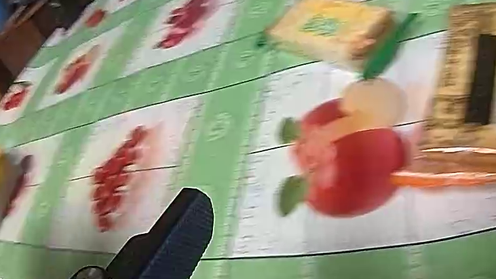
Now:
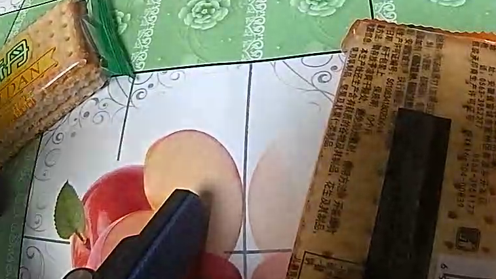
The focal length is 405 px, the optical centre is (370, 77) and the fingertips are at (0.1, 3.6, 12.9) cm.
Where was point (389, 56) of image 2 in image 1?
[471, 15]
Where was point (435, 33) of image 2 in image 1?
[493, 2]
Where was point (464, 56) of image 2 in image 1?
out of view
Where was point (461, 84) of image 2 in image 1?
out of view
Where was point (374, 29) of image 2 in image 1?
[463, 6]
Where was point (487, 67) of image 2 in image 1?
out of view
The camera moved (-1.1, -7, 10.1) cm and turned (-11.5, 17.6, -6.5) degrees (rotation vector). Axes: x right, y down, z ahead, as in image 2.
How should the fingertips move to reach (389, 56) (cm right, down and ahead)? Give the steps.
Match in image 1: (471, 15)
Lens distortion: small
Corrected for the turn = (471, 15) rotated by (11.5, -17.6, 6.5) degrees = (357, -64)
Disparity in y = -64 - 56 = -120 px
Pixels from centre = -64 - 77 = -141 px
Depth = (focal length * move down - pixels from centre * move ahead) / disparity = (405 * (-7) - (-141) * 10.1) / (-120) = (-2835 - (-1424.1)) / (-120) = -1410.9 / (-120) = 11.8 cm
Right of the camera = (x - centre x) * depth / focal length = (389 - 370) * 11.8 / 405 = 0.6 cm
Down from the camera = (y - centre y) * depth / focal length = (56 - 77) * 11.8 / 405 = -0.6 cm
Offset = (right, down, depth) - fingertips = (0.6, -0.6, 11.8) - (0.1, 3.6, 12.9) = (0.5, -4.2, -1.1) cm
Would the fingertips close on that exact spot? no
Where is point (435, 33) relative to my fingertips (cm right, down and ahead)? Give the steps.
Match in image 1: (493, 2)
Lens distortion: small
Corrected for the turn = (493, 2) rotated by (11.5, -17.6, 6.5) degrees = (380, -73)
Disparity in y = -73 - 33 = -106 px
Pixels from centre = -73 - 77 = -150 px
Depth = (focal length * move down - pixels from centre * move ahead) / disparity = (405 * (-7) - (-150) * 10.1) / (-106) = (-2835 - (-1515)) / (-106) = -1320 / (-106) = 12.5 cm
Right of the camera = (x - centre x) * depth / focal length = (435 - 370) * 12.5 / 405 = 2.0 cm
Down from the camera = (y - centre y) * depth / focal length = (33 - 77) * 12.5 / 405 = -1.4 cm
Offset = (right, down, depth) - fingertips = (2.0, -1.4, 12.5) - (0.1, 3.6, 12.9) = (1.9, -5.0, -0.4) cm
Would the fingertips close on that exact spot? no
